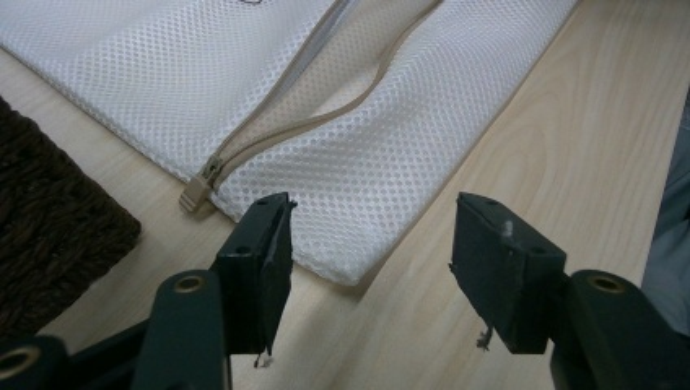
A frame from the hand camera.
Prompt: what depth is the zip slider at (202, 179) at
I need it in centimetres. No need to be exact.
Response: 15 centimetres

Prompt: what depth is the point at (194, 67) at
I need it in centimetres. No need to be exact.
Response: 21 centimetres

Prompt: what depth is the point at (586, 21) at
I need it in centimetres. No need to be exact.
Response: 25 centimetres

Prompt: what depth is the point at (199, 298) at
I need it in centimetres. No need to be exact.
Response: 6 centimetres

